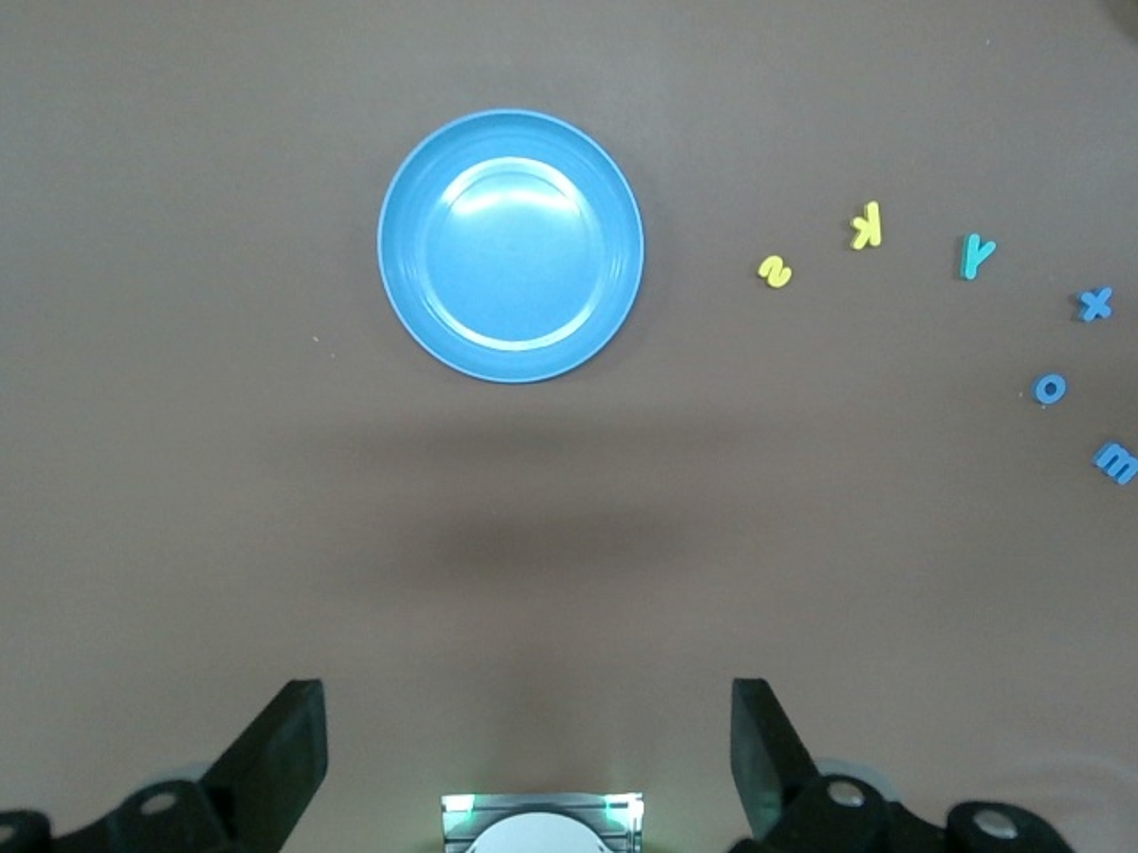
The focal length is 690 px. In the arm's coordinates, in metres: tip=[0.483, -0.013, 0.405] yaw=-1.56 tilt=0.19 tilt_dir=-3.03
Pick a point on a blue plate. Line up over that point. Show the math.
Blue plate: pixel (511, 231)
Going straight down, the gripper lands at: (551, 376)
Offset right in the image ≈ -0.028 m
Offset up in the image ≈ 0.109 m
Image right, in the arm's axes = (cos(yaw), sin(yaw)) = (cos(-1.56), sin(-1.56)) = (0.011, -1.000)
Image up, in the arm's axes = (-sin(yaw), cos(yaw)) = (1.000, 0.011)
Move = offset right × image right + offset up × image up = -0.028 × (0.011, -1.000) + 0.109 × (1.000, 0.011) = (0.109, 0.029) m
Target = tip + move = (0.483, -0.013) + (0.109, 0.029) = (0.592, 0.016) m
Distance to move = √(0.109² + 0.029²) = 0.113 m
Lined up to begin with (within 0.02 m)? 0.113 ≥ 0.02, so no
